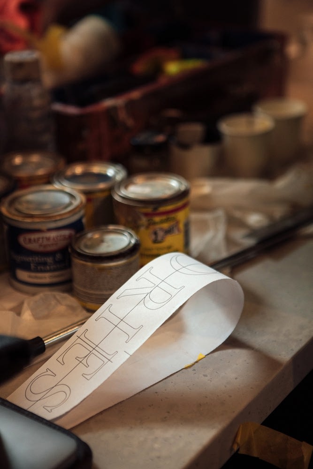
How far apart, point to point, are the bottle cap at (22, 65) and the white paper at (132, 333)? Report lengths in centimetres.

around 35.8 cm

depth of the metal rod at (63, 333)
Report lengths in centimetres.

around 73.3 cm

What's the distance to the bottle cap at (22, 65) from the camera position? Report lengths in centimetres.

around 91.8 cm

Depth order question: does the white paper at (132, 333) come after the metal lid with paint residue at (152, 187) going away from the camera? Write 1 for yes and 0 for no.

0

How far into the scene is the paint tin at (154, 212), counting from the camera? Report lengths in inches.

around 31.5 in

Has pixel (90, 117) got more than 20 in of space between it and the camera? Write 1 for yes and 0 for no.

1

